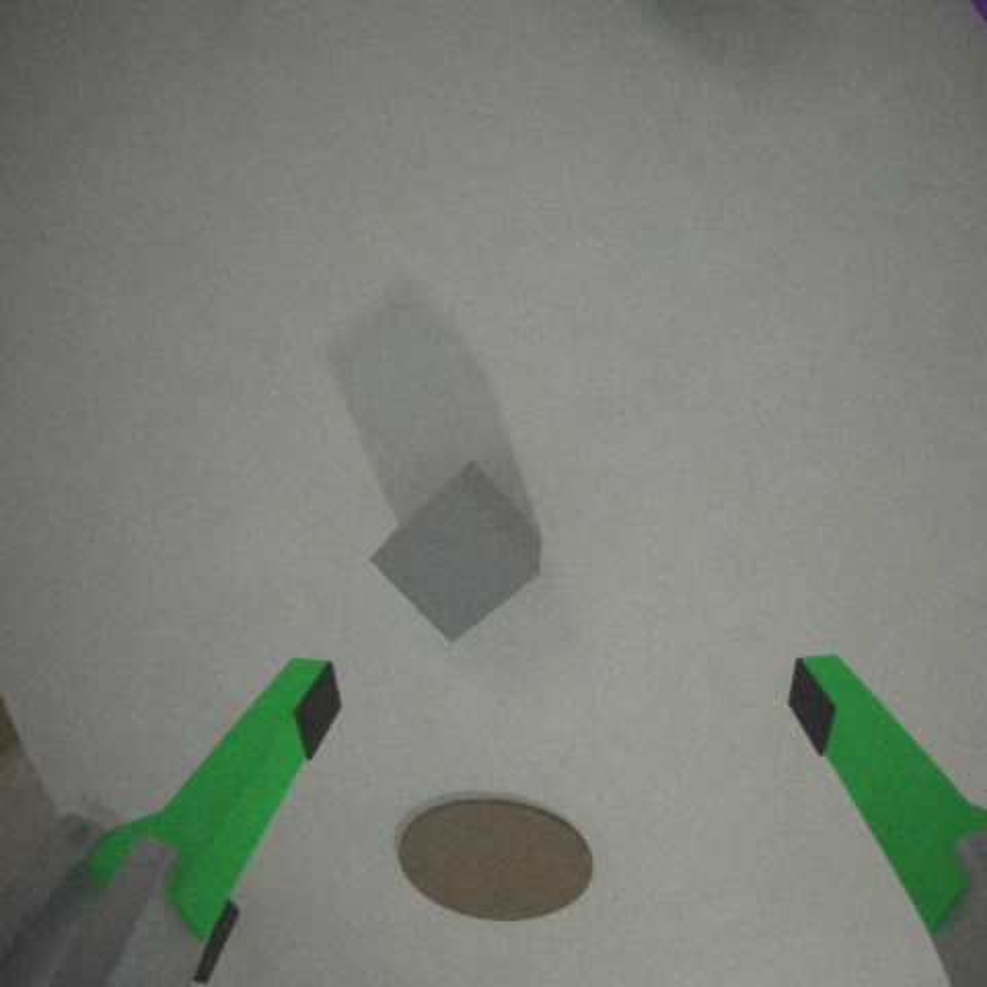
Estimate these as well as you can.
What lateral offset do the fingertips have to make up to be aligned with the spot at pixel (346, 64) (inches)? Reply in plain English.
Estimate: 3 inches to the left.

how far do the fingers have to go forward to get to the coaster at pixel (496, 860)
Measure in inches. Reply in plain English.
Looks like 4 inches.

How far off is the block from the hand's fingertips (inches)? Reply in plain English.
Approximately 3 inches.

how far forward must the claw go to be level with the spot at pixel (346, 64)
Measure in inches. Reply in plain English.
The spot at pixel (346, 64): 4 inches.

